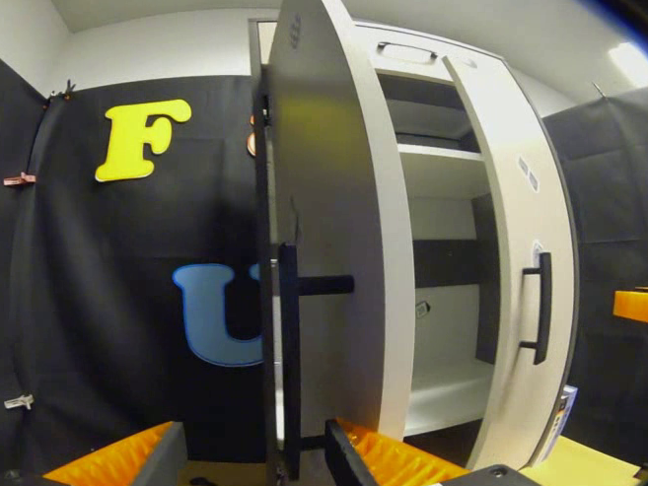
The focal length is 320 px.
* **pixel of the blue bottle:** No blue bottle visible.
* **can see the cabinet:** True.
